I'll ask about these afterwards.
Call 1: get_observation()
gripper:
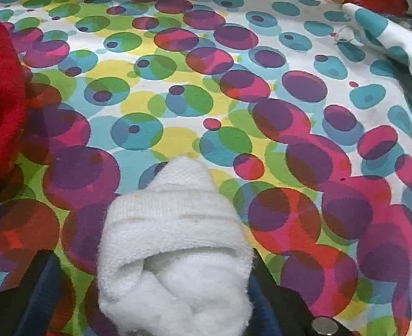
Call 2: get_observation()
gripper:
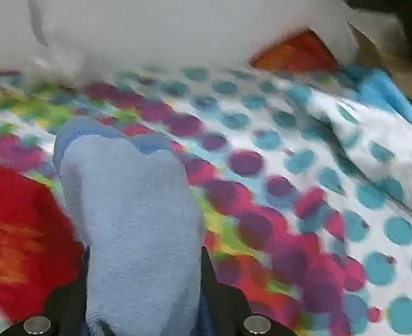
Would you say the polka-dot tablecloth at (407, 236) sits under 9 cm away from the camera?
no

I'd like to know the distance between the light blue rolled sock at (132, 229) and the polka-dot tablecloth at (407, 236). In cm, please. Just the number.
19.8

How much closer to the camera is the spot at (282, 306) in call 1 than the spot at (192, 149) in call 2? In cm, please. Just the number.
17.2

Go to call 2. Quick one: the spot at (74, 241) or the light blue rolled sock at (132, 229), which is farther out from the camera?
spot at (74, 241)

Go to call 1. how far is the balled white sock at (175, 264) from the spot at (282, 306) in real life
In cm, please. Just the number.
3.0

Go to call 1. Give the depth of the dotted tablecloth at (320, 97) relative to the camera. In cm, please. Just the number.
19.5

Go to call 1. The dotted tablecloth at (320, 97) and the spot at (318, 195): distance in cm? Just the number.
6.9

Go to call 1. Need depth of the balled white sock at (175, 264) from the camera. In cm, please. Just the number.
9.0

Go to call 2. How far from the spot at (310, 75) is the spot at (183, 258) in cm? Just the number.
30.7

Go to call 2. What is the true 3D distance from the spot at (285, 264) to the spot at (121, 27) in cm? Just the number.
25.5

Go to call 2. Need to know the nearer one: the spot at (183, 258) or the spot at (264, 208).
spot at (183, 258)

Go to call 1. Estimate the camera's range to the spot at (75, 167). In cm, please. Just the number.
14.8

